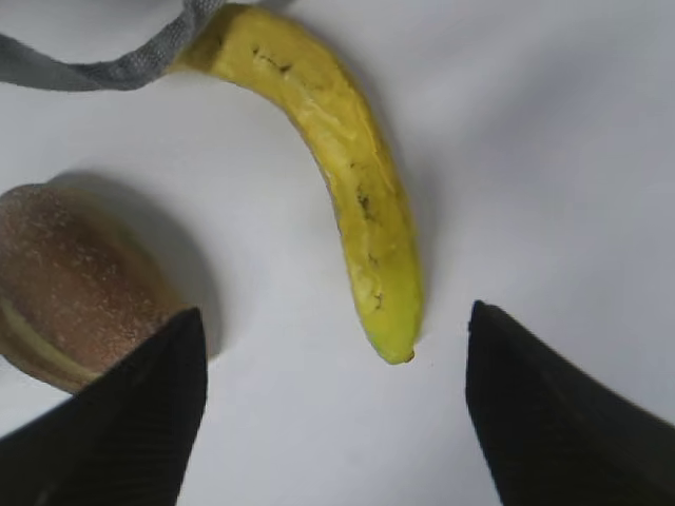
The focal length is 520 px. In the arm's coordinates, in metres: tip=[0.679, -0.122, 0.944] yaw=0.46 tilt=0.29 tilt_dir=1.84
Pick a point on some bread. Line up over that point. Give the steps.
Bread: pixel (74, 285)
Going straight down, the gripper lands at: (313, 240)
Offset right in the image ≈ -0.098 m
Offset up in the image ≈ -0.008 m
Image right, in the arm's axes = (cos(yaw), sin(yaw)) = (cos(0.46), sin(0.46)) = (0.896, 0.444)
Image up, in the arm's axes = (-sin(yaw), cos(yaw)) = (-0.444, 0.896)
Move = offset right · image right + offset up · image up = -0.098 · (0.896, 0.444) + (-0.008) · (-0.444, 0.896) = (-0.084, -0.051) m
New position = tip + move = (0.679, -0.122) + (-0.084, -0.051) = (0.595, -0.173) m
Distance to move = √((-0.084)² + (-0.051)²) = 0.098 m
Lined up already (within 0.02 m)? 0.098 ≥ 0.02, so no
